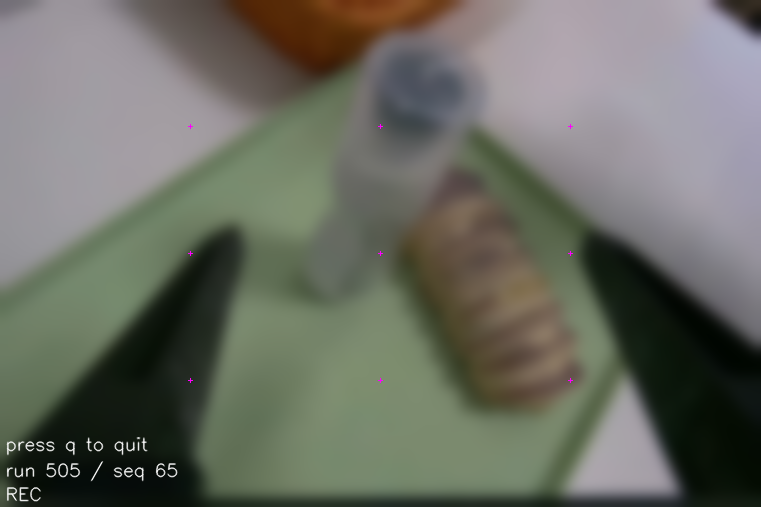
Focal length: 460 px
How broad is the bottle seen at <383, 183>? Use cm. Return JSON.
{"value_cm": 3.8}
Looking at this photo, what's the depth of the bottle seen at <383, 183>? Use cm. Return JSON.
{"value_cm": 15.2}
